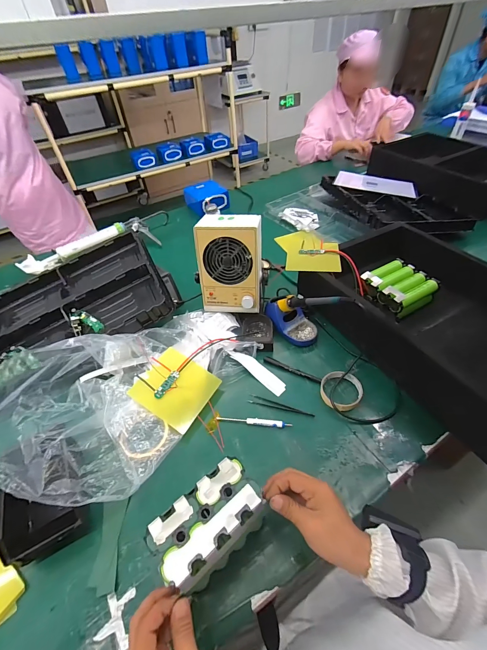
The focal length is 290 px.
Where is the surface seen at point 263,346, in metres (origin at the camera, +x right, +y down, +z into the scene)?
(0.047, 0.050, 0.665)

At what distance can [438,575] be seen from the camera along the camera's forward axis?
1.095ft

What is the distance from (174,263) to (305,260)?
48.2 cm

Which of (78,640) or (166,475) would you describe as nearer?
(78,640)

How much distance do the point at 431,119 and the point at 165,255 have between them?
80.27 inches

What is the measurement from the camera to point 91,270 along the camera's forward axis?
80.5 cm

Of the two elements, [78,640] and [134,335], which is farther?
[134,335]

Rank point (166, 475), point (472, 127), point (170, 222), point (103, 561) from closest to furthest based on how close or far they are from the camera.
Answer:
point (103, 561)
point (166, 475)
point (170, 222)
point (472, 127)

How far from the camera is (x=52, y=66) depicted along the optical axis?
1.60m

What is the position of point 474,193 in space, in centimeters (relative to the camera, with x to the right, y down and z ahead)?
(67.2, -38.4, 83.8)

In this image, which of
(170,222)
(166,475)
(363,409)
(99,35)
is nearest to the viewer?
(166,475)

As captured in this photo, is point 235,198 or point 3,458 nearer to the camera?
point 3,458

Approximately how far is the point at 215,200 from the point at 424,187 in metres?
0.77

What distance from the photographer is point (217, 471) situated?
14.79 inches

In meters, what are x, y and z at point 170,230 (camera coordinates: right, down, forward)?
(-0.273, -0.353, 1.071)

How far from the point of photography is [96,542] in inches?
17.47

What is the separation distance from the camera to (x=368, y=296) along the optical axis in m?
0.71

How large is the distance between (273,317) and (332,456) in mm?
325

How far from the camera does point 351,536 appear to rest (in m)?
0.34

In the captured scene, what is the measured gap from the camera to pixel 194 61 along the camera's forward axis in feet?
5.39

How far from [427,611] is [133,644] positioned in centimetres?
32.4

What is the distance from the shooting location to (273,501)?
0.37 metres

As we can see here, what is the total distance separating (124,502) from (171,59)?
6.925ft
